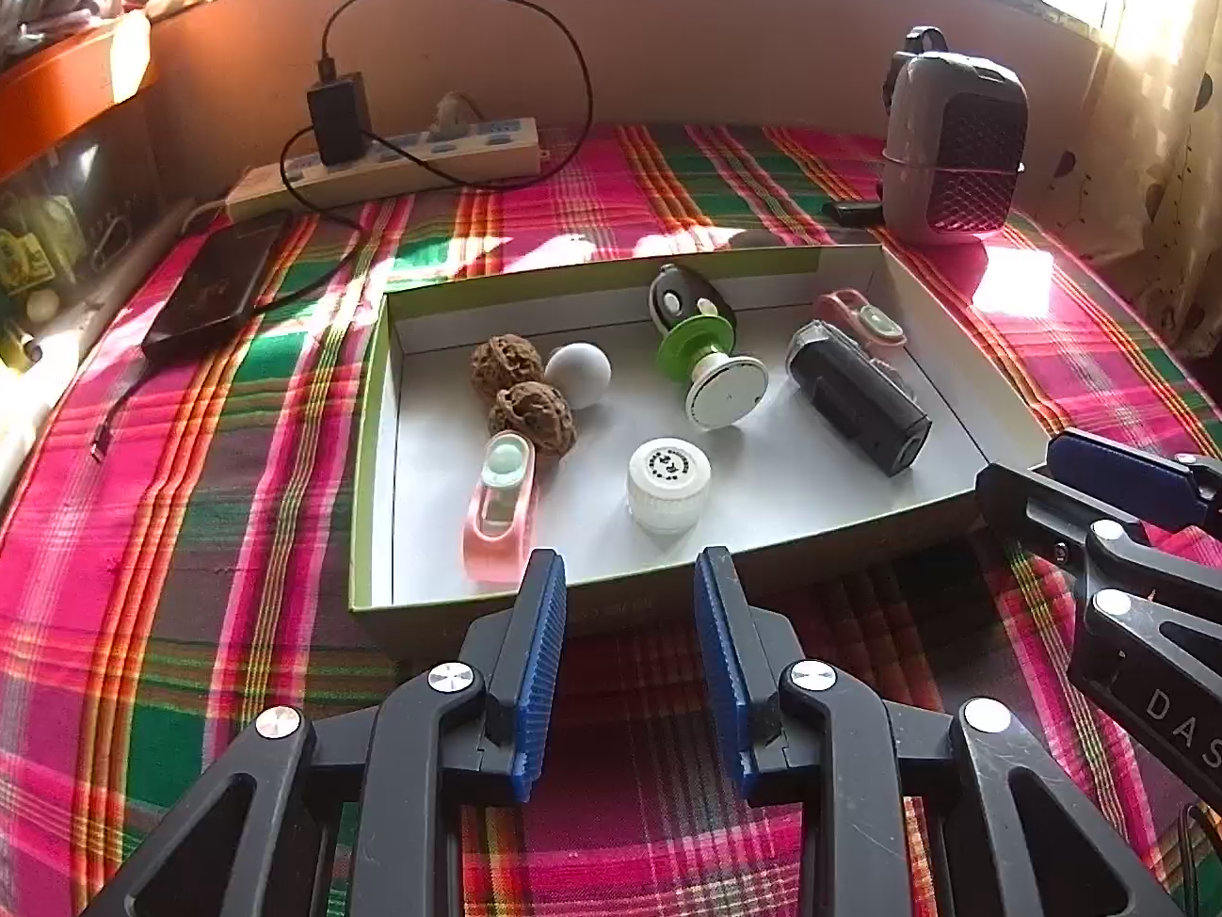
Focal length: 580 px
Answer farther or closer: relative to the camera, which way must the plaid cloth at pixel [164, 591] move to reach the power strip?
farther
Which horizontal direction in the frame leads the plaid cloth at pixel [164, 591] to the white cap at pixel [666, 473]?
right
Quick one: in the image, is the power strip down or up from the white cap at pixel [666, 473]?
up
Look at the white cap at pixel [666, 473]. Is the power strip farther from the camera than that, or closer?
farther
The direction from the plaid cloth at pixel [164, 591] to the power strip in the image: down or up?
up
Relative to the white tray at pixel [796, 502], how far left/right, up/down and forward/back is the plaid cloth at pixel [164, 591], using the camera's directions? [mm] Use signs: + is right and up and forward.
(-239, -36, -39)
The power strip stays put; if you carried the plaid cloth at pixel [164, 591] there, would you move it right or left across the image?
right
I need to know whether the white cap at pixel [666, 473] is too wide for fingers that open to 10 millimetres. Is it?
Yes
